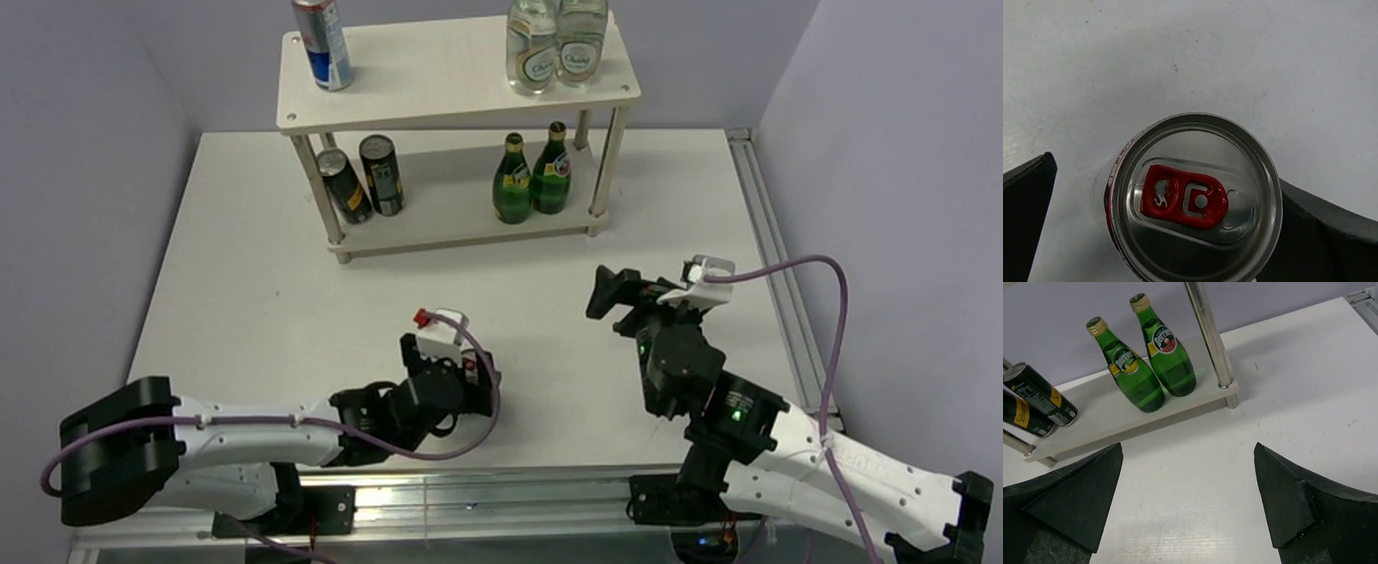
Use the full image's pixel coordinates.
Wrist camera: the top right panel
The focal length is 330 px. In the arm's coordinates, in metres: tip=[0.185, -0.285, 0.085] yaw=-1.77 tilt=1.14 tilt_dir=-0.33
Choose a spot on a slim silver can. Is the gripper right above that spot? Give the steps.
Slim silver can: pixel (1196, 203)
Going straight down, the gripper lands at: (1143, 164)
Offset right in the picture ~ 0.002 m
Offset up in the picture ~ -0.017 m
Picture right, in the arm's axes = (cos(yaw), sin(yaw)) = (cos(-1.77), sin(-1.77)) = (-0.198, -0.980)
Picture up, in the arm's axes = (-sin(yaw), cos(yaw)) = (0.980, -0.198)
Move = offset right * picture right + offset up * picture up = 0.002 * (-0.198, -0.980) + (-0.017) * (0.980, -0.198) = (-0.017, 0.001) m
New position = tip + move = (0.185, -0.285) + (-0.017, 0.001) = (0.168, -0.284) m
Distance to move = sqrt((-0.017)**2 + 0.001**2) = 0.017 m
Lined up (within 0.02 m)? 0.017 < 0.02, so yes
